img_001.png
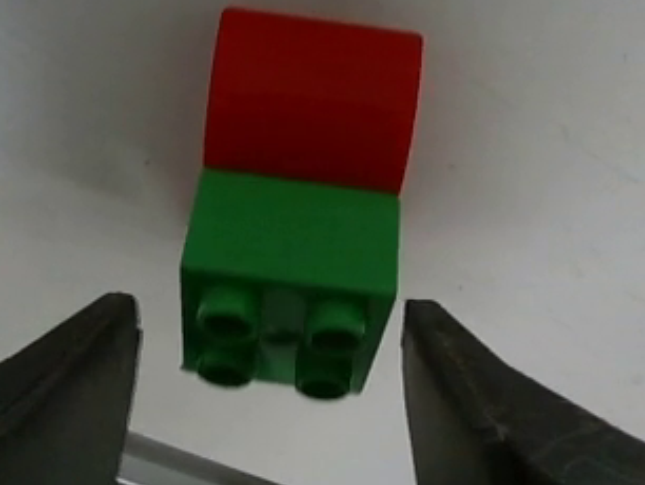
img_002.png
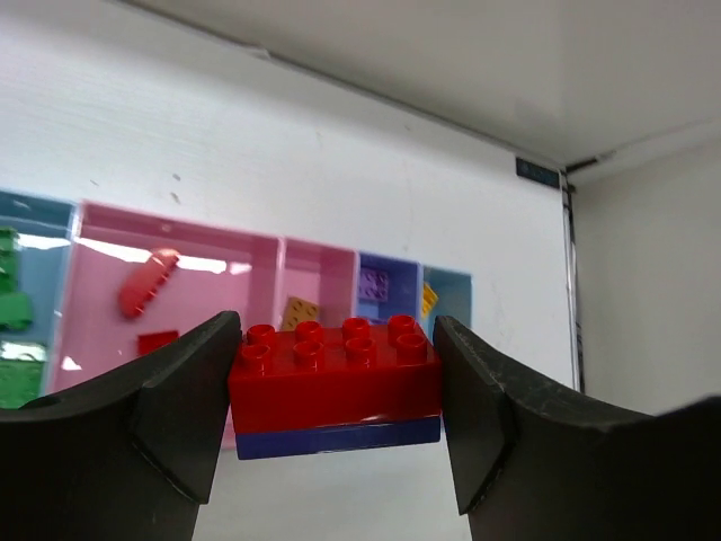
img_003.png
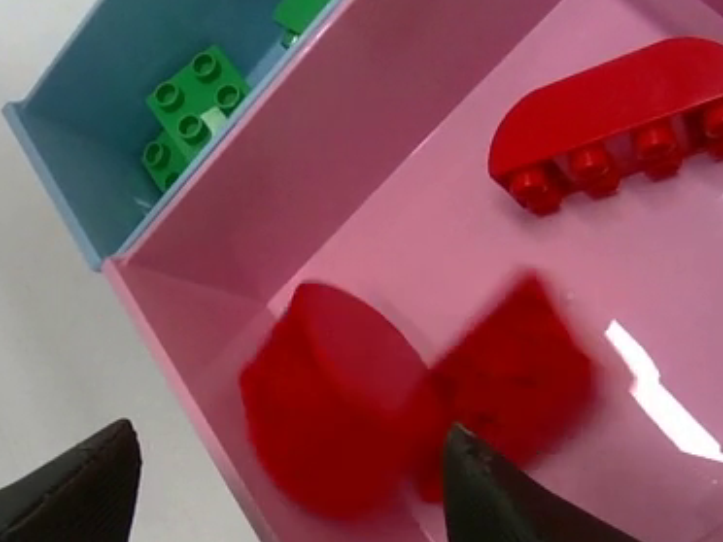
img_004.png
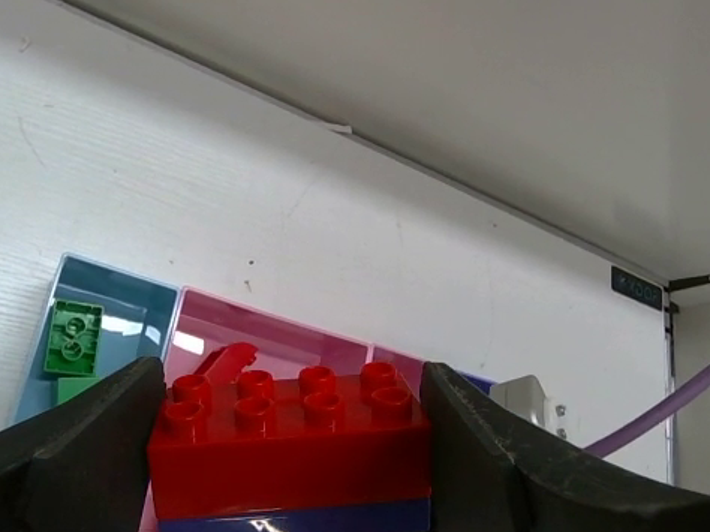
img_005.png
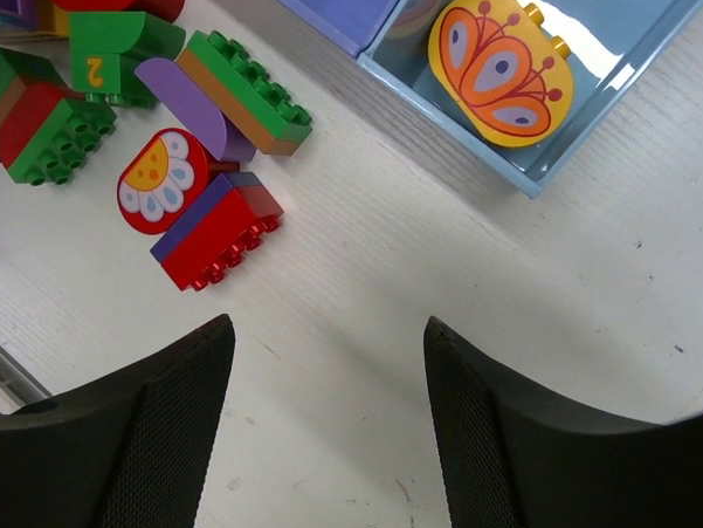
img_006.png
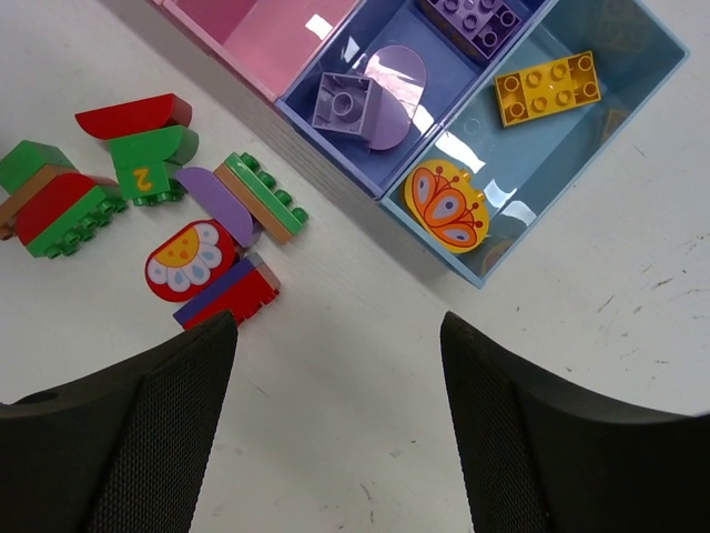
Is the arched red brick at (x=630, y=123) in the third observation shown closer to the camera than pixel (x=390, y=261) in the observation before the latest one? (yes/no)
yes
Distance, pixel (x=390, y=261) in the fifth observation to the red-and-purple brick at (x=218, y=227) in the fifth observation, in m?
about 0.090m
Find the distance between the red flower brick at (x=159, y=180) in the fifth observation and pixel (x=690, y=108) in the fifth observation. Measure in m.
about 0.245m
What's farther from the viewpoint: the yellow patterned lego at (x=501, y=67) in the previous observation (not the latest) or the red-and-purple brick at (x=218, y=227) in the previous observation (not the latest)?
the red-and-purple brick
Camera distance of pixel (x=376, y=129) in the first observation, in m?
about 0.123m
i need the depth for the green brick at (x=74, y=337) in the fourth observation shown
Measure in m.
about 0.372m
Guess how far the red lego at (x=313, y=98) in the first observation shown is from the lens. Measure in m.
about 0.122m
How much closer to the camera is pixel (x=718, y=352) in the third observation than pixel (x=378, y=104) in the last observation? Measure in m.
0.062m
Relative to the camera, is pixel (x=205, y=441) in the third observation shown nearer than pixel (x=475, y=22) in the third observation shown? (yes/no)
yes
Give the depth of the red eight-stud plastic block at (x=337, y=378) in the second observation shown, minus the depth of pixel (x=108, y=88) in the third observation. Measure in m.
-0.129m
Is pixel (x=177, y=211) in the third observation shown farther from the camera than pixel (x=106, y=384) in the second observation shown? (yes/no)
yes
